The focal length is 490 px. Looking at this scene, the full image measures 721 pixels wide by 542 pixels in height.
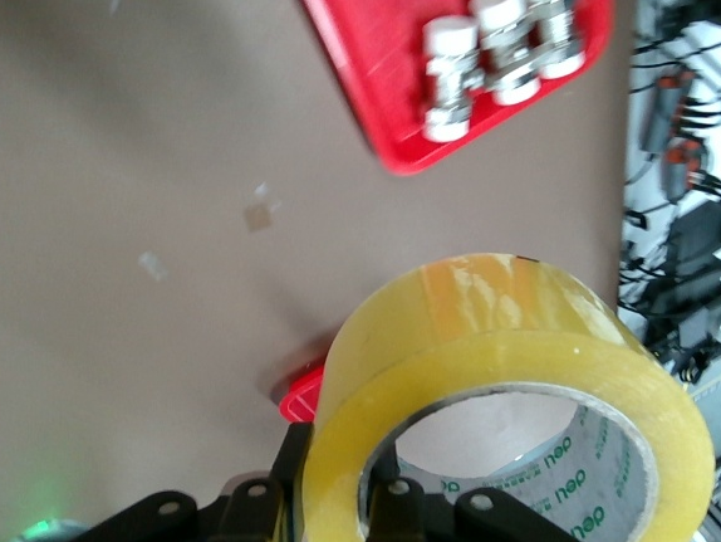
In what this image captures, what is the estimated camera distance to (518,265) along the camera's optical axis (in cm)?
13.6

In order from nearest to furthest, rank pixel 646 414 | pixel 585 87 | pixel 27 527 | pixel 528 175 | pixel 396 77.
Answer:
pixel 646 414
pixel 396 77
pixel 585 87
pixel 528 175
pixel 27 527

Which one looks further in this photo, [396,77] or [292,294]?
[292,294]

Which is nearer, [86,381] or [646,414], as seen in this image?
[646,414]

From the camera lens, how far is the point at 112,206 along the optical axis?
0.435 meters

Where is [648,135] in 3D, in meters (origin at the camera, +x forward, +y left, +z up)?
(0.642, -0.390, 0.183)

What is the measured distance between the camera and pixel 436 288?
133 mm

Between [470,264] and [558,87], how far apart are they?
48.5 centimetres

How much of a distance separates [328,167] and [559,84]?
0.847 ft

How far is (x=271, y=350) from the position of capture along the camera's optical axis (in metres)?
0.639

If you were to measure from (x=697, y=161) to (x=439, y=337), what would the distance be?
79.0cm

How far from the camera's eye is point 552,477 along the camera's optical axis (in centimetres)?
17.1

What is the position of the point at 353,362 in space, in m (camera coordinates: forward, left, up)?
(0.127, 0.002, -0.024)

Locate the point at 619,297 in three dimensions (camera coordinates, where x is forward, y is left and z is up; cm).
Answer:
(92.1, -50.0, -5.1)

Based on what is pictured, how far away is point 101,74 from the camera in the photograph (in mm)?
366

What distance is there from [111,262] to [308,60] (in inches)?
10.43

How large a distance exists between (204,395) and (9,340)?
0.236m

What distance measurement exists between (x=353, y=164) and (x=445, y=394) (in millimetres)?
411

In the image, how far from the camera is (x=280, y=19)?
386 mm

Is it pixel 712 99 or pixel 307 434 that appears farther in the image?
pixel 712 99

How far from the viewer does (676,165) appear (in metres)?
0.700

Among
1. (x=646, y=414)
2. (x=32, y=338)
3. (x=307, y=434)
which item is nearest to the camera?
(x=646, y=414)

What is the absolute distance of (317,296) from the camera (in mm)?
606
